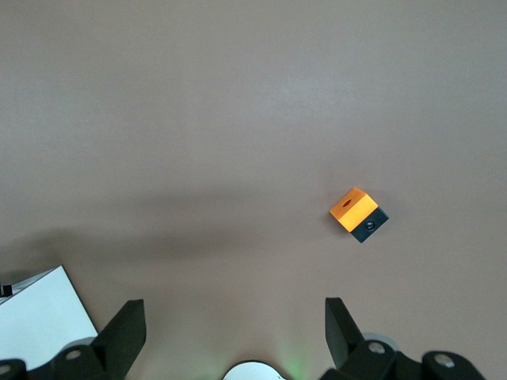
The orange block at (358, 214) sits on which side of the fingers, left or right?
Right.
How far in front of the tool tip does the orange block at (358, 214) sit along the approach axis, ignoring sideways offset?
39.5 centimetres.
